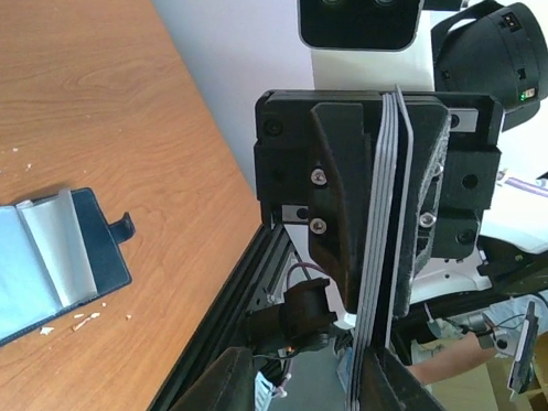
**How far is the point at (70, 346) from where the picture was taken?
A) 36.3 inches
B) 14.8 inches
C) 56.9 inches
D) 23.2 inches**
B)

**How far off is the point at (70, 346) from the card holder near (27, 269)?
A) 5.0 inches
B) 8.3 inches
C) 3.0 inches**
C)

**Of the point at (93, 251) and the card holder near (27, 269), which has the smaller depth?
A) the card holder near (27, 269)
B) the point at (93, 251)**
A)

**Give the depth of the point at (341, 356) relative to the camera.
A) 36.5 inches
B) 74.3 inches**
A)

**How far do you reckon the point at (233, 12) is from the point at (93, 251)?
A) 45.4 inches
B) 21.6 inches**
B)

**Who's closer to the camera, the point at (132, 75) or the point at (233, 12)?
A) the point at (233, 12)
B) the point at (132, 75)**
B)

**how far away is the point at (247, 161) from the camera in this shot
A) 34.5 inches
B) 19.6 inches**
A)

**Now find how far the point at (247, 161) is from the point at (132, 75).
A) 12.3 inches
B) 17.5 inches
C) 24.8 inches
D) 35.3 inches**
A)

